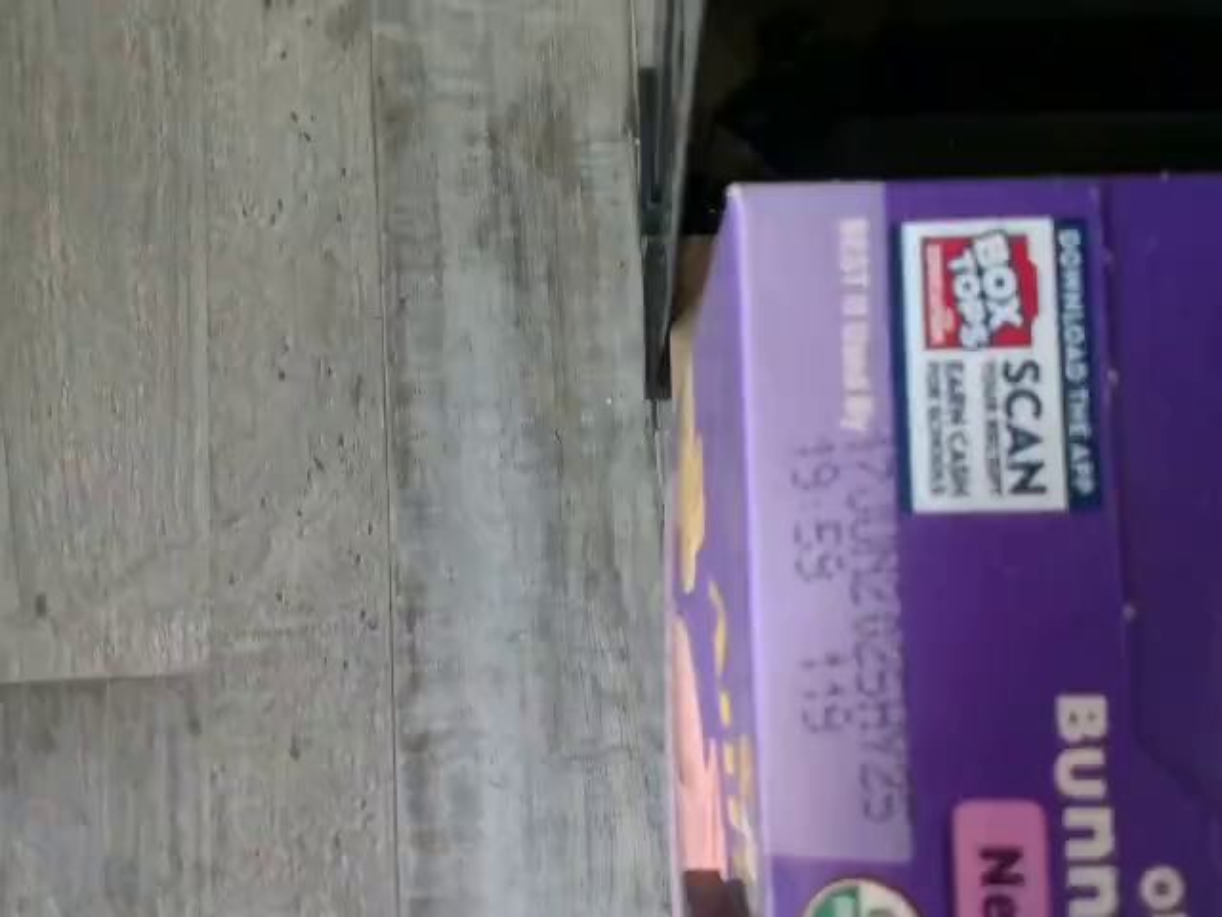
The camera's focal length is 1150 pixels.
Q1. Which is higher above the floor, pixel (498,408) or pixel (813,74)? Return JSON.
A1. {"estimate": "pixel (813,74)"}

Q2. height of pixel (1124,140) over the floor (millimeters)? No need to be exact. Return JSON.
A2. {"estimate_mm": 129}

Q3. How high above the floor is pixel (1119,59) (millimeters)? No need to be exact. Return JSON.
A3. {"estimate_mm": 133}

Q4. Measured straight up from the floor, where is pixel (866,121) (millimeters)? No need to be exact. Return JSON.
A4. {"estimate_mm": 129}

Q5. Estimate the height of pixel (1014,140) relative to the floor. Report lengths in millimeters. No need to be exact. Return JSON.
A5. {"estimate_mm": 128}

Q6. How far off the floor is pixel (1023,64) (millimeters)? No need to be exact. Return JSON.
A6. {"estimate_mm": 134}

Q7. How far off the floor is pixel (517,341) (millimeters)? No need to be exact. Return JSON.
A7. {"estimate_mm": 0}

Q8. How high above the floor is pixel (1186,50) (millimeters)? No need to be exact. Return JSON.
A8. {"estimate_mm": 134}

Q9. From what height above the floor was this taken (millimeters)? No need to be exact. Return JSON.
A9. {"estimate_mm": 370}

